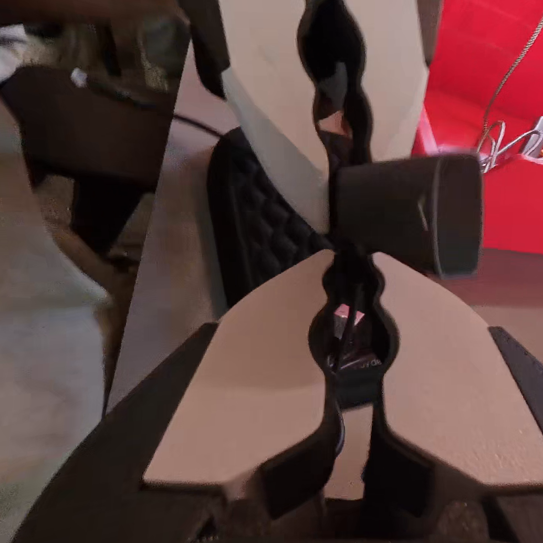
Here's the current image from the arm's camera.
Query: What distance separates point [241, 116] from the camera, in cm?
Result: Point [241, 116] sits about 13.5 cm away.
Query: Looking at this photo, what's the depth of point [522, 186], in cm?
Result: It's roughly 22.3 cm from the lens.
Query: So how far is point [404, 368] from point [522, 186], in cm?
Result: Around 19.9 cm.
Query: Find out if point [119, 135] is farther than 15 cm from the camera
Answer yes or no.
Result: yes
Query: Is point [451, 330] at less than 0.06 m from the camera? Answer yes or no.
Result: no
